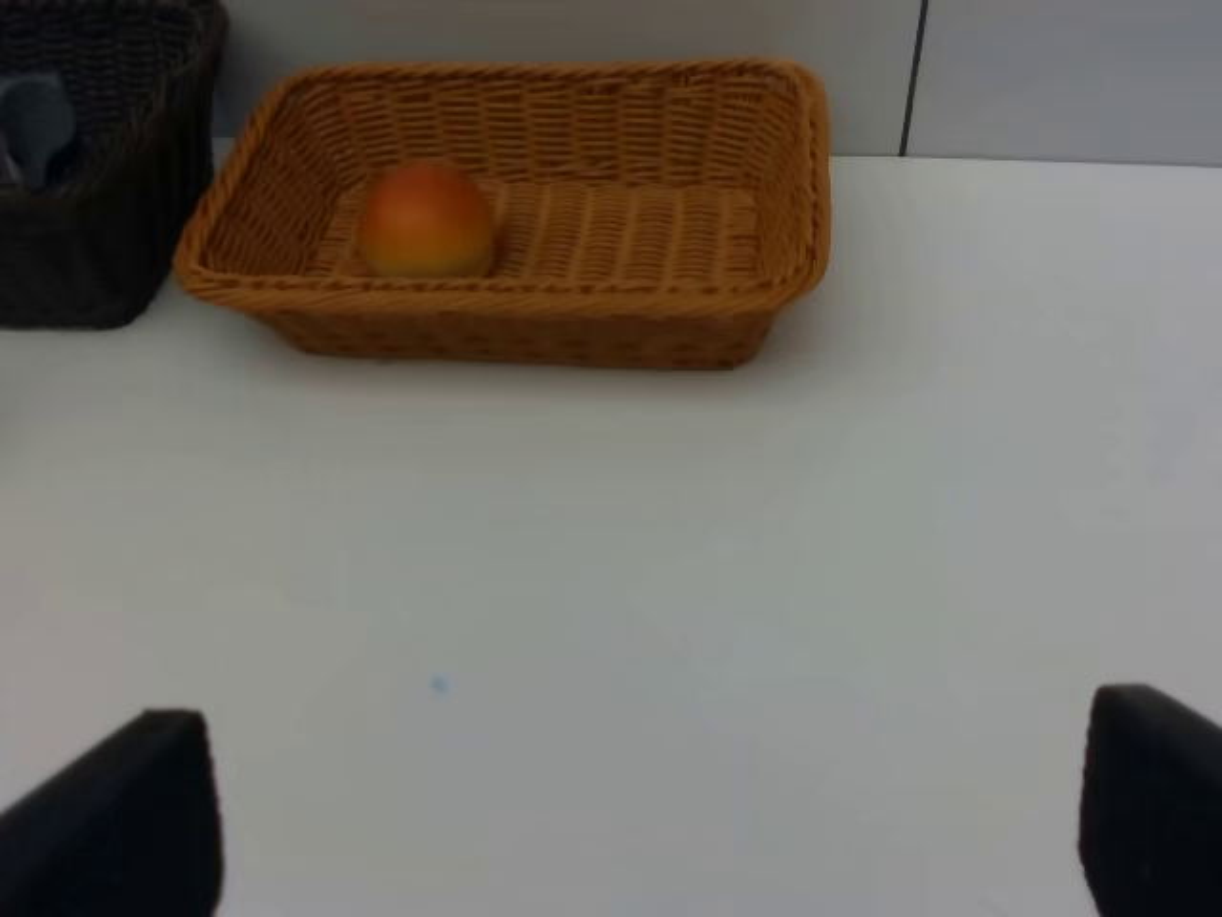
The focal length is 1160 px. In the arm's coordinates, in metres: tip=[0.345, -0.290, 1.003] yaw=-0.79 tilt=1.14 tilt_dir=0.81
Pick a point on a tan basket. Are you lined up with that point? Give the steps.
Tan basket: pixel (514, 325)
Where the gripper would land if it went straight down: below the picture
Gap right in the picture ≈ -0.053 m
Gap up in the picture ≈ 0.350 m
Picture right, in the arm's axes = (cos(yaw), sin(yaw)) = (cos(-0.79), sin(-0.79)) = (0.704, -0.710)
Picture up, in the arm's axes = (-sin(yaw), cos(yaw)) = (0.710, 0.704)
Move = gap right × picture right + gap up × picture up = -0.053 × (0.704, -0.710) + 0.350 × (0.710, 0.704) = (0.211, 0.284) m
New position = tip + move = (0.345, -0.290) + (0.211, 0.284) = (0.556, -0.006) m
Distance to move = √(0.211² + 0.284²) = 0.354 m
Lined up (within 0.02 m)? 0.354 ≥ 0.02, so no
